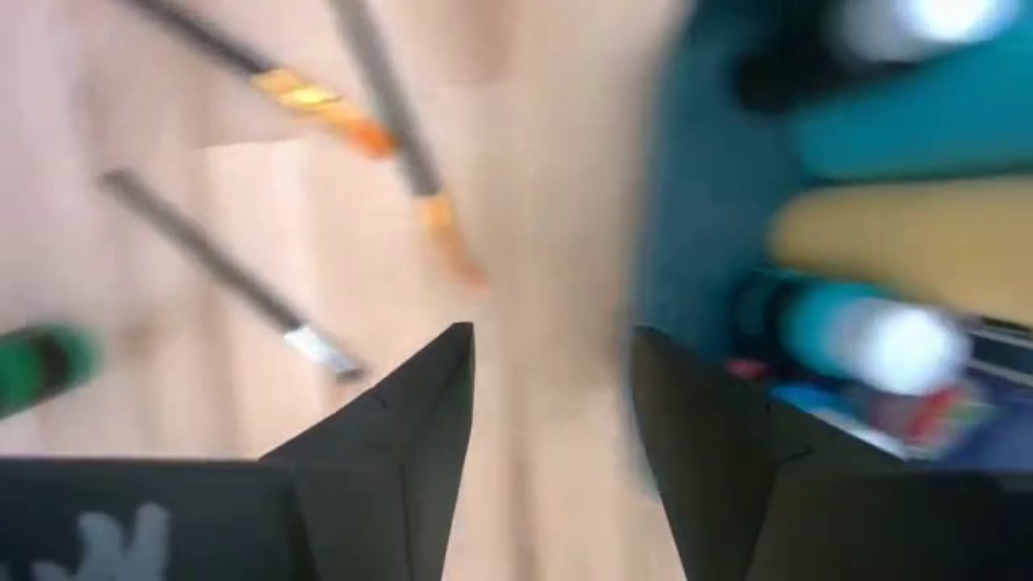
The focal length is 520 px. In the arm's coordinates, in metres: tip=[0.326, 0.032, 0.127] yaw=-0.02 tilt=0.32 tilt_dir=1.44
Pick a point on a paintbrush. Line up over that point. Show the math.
Paintbrush: pixel (120, 179)
Going straight down, the gripper lands at: (524, 318)
Offset right in the image ≈ -0.181 m
Offset up in the image ≈ 0.063 m
Image right, in the arm's axes = (cos(yaw), sin(yaw)) = (cos(-0.02), sin(-0.02)) = (1.000, -0.020)
Image up, in the arm's axes = (-sin(yaw), cos(yaw)) = (0.020, 1.000)
Move = offset right * image right + offset up * image up = -0.181 * (1.000, -0.020) + 0.063 * (0.020, 1.000) = (-0.180, 0.067) m
New position = tip + move = (0.326, 0.032) + (-0.180, 0.067) = (0.146, 0.099) m
Distance to move = sqrt((-0.180)^2 + 0.067^2) = 0.192 m
Lined up before moving (within 0.02 m)? 0.192 >= 0.02, so no
